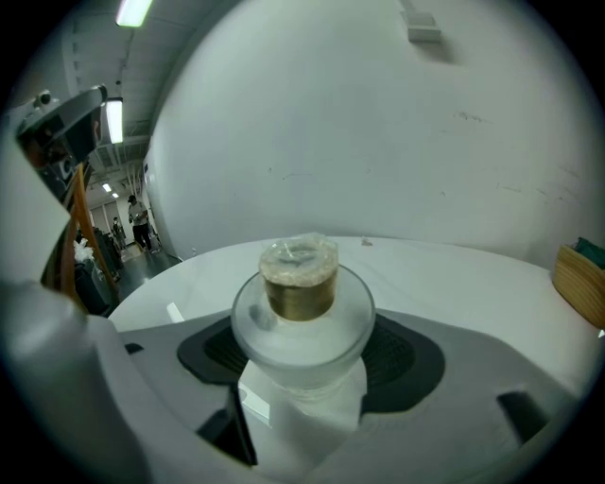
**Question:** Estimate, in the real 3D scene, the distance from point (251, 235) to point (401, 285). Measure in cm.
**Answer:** They're about 62.7 centimetres apart.

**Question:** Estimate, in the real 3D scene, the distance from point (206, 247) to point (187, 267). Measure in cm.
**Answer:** They're about 86.8 centimetres apart.

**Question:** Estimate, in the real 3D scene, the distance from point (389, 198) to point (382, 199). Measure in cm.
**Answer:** They're about 2.0 centimetres apart.

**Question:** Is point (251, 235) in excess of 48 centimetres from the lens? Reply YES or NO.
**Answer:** YES

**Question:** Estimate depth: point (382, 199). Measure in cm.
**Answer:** I'd estimate 33.7 centimetres.

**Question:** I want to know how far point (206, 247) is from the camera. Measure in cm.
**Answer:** 106.1 centimetres.

